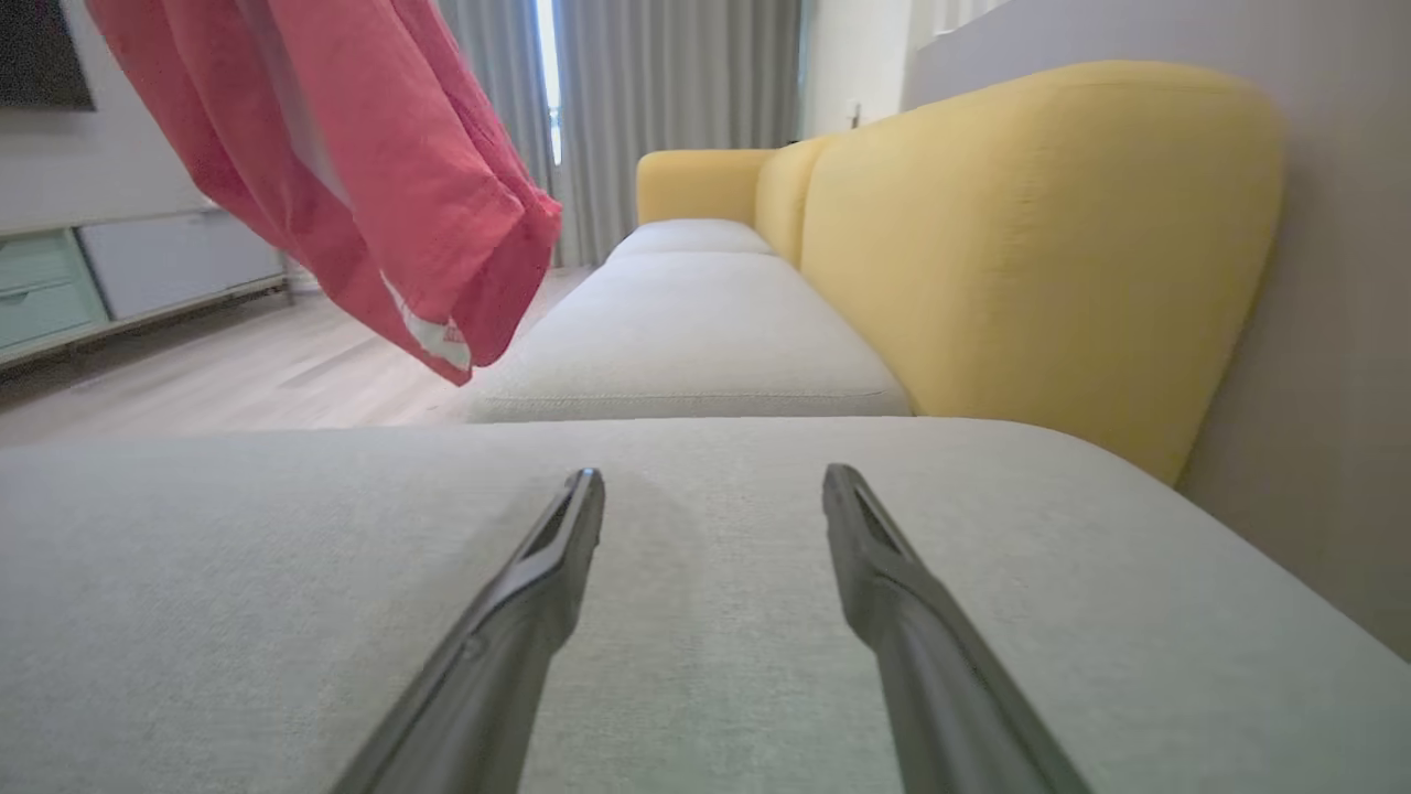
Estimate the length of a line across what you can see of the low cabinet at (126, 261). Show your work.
Real size ≈ 34.1 cm
Opposite edges: (116, 222), (143, 321)
Size in pixels = √((143 - 116)² + (321 - 222)²) = 103 px
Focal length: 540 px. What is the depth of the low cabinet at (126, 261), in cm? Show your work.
Depth = focal length · real size / size in pixels = 540 · 34.1 / 103 = 178.8 cm
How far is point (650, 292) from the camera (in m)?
1.00
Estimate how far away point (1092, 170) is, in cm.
49.6
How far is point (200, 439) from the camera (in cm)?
44.5
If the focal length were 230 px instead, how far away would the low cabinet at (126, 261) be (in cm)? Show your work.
Depth = focal length · real size / size in pixels = 230 · 34.1 / 103 = 76.1 cm
